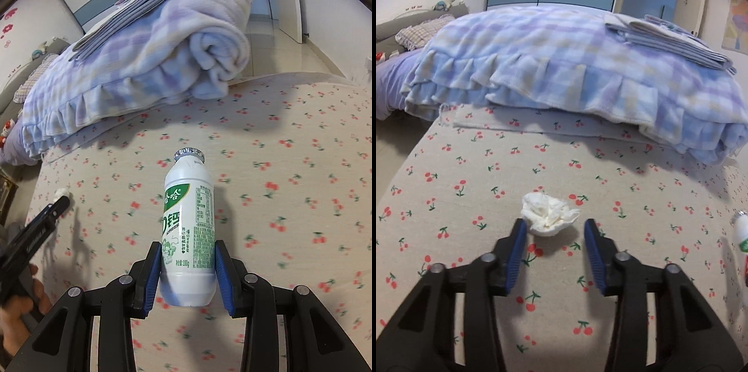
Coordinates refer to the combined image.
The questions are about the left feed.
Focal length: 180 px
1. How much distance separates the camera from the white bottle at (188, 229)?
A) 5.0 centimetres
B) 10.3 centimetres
B
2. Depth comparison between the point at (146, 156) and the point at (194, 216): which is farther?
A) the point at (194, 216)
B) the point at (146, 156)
B
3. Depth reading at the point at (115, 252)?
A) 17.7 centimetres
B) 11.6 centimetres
A
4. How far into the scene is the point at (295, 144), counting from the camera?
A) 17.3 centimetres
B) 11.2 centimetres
A
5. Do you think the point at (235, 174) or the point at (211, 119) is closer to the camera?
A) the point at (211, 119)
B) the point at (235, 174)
B
